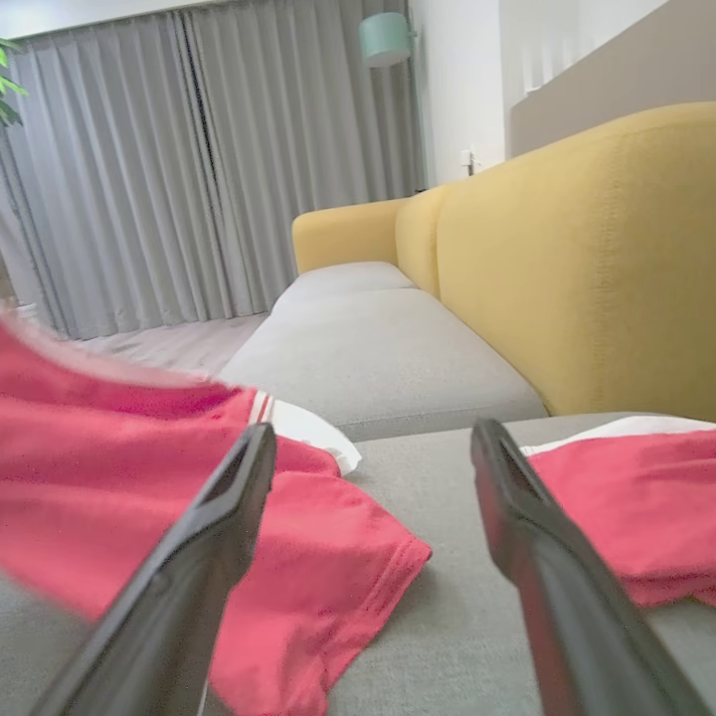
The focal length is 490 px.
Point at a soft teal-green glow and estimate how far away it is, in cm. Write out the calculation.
Pixel: (386, 28)
Edge pixels: (361, 42), (410, 36)
Span in the image = √((410 − 361)² + (42 − 36)²) = 49 px
True span ≈ 28.6 cm
Depth = focal length × true span / span in the image = 490 × 28.6 / 49 = 286.0 cm
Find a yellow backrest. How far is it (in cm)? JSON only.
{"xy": [632, 242], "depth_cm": 55.7}
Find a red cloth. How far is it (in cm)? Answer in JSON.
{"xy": [712, 525], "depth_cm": 25.7}
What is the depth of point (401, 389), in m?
0.70
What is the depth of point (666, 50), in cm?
84.1
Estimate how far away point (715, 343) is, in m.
0.59
